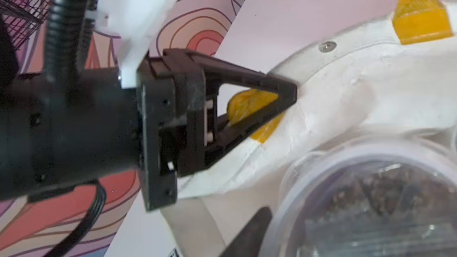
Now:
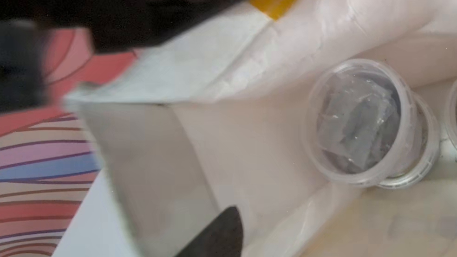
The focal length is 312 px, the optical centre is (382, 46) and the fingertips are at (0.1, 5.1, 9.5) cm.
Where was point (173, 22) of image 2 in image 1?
[214, 157]
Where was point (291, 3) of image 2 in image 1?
[272, 132]
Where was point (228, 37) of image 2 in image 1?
[236, 157]
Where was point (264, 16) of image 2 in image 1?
[256, 142]
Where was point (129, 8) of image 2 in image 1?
[197, 155]
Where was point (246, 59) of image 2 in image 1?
[245, 167]
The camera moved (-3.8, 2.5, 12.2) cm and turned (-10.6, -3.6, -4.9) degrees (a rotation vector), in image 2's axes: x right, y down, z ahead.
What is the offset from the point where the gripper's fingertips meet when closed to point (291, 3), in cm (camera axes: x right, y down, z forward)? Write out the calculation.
Same point in image 1: (272, 132)
Lens distortion: small, but non-square pixels can throw off triangulation
Estimated depth ≈ 14.4 cm
Right of the camera ≈ -4.2 cm
Down from the camera ≈ -1.8 cm
From the fingertips = (right, down, depth) - fingertips = (-4.2, -1.8, 14.4) - (0.1, 5.1, 9.5) = (-4.3, -6.9, 4.9) cm
Between the fingers? no
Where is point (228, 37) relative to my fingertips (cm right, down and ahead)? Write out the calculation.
Same point in image 1: (236, 157)
Lens distortion: small, but non-square pixels can throw off triangulation
Estimated depth ≈ 13.1 cm
Right of the camera = (x - centre x) × depth / focal length = (228 - 382) × 13.1 / 312 = -6.5 cm
Down from the camera = (y - centre y) × depth / focal length = (37 - 46) × 13.1 / 312 = -0.4 cm
From the fingertips = (right, down, depth) - fingertips = (-6.5, -0.4, 13.1) - (0.1, 5.1, 9.5) = (-6.6, -5.5, 3.6) cm
Between the fingers? no
